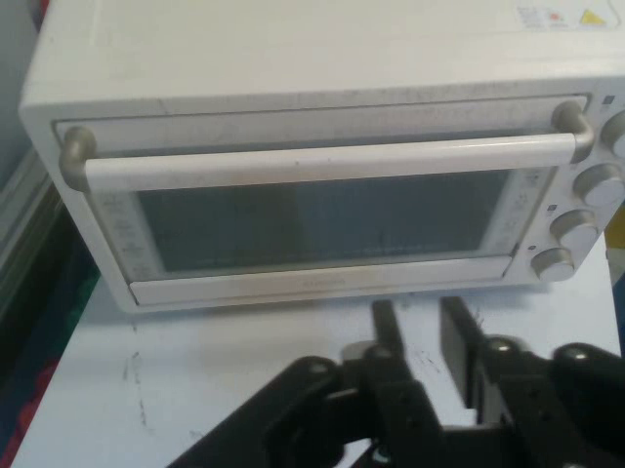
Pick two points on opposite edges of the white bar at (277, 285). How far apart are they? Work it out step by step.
True size ≈ 39.4 cm
Edges: (134, 296), (504, 269)
Size in pixels = √((504 - 134)² + (296 - 269)²) = 371 px
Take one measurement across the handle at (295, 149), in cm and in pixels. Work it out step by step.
True size ≈ 36.9 cm
Edges: (59, 161), (593, 134)
Size in pixels = √((593 - 59)² + (161 - 134)²) = 535 px
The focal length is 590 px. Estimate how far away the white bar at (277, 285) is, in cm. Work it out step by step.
Depth = focal length · true size / size in pixels = 590 · 39.4 / 371 = 62.7 cm
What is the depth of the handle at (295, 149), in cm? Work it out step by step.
Depth = focal length · true size / size in pixels = 590 · 36.9 / 535 = 40.7 cm
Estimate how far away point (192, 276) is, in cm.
60.6
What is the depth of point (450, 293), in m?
0.680
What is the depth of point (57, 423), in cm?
59.1
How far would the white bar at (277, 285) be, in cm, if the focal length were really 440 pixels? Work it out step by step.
Depth = focal length · true size / size in pixels = 440 · 39.4 / 371 = 46.7 cm
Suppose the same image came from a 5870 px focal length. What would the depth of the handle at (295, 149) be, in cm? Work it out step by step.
Depth = focal length · true size / size in pixels = 5870 · 36.9 / 535 = 404.9 cm
